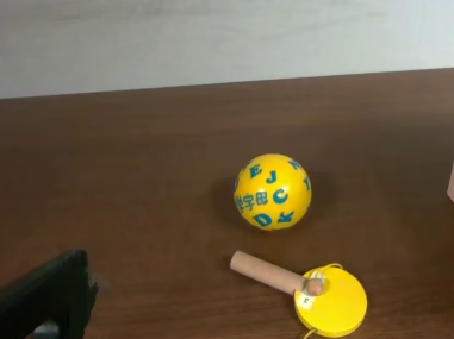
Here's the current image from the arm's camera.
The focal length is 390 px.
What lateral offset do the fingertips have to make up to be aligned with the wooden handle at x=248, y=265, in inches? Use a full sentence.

Taken left-right from the claw, the wooden handle at x=248, y=265 is located 0.9 in left.

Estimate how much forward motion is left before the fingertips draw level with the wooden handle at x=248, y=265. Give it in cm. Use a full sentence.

For the fingertips to be even with the wooden handle at x=248, y=265, the arm must advance 14.3 cm.

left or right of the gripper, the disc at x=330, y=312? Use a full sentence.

Relative to the end effector, the disc at x=330, y=312 falls on the right.

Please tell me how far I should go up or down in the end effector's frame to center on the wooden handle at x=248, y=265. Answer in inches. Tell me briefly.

Move 5.7 in down.

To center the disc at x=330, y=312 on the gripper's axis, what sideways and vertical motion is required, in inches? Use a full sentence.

It's 1.3 in right and 5.9 in down in the gripper's frame.

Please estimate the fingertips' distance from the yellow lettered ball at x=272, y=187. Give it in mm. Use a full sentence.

Distance from the claw tips to the yellow lettered ball at x=272, y=187 is estimated at 226 mm.

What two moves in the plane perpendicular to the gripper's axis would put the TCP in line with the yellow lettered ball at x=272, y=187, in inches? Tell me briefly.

The gripper should go 0.3 in left and 4.4 in down.

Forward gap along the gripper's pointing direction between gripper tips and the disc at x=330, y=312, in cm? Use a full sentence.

For the fingertips to be even with the disc at x=330, y=312, the arm must advance 10.6 cm.

